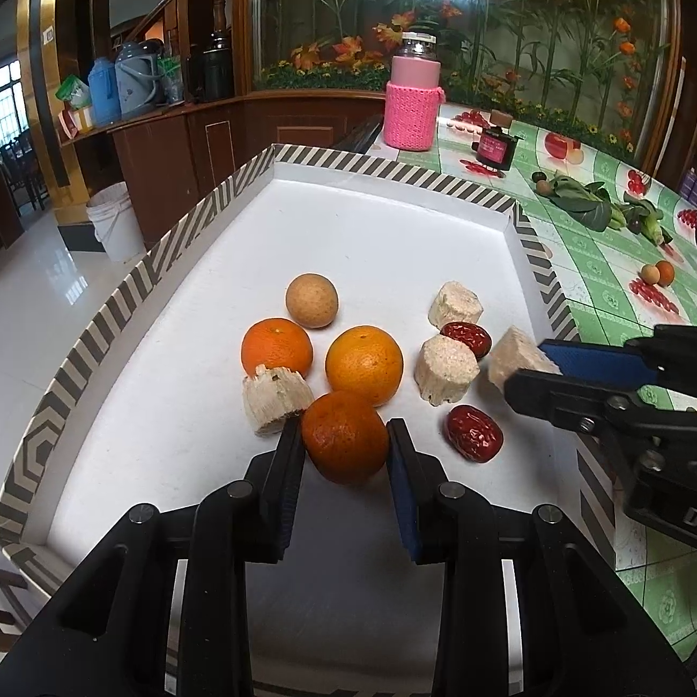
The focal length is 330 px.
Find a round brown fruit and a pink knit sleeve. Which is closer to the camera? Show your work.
Round brown fruit: at (312, 299), depth ≈ 15.3 cm
Pink knit sleeve: at (413, 107), depth ≈ 35.4 cm
Comparison: 15.3 < 35.4
Closer to the camera: round brown fruit
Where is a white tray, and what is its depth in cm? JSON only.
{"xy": [390, 225], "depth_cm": 24.0}
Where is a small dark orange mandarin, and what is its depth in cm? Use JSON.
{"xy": [342, 450], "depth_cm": 9.8}
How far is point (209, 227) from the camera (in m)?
0.189
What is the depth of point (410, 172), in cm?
24.7
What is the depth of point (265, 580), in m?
0.096
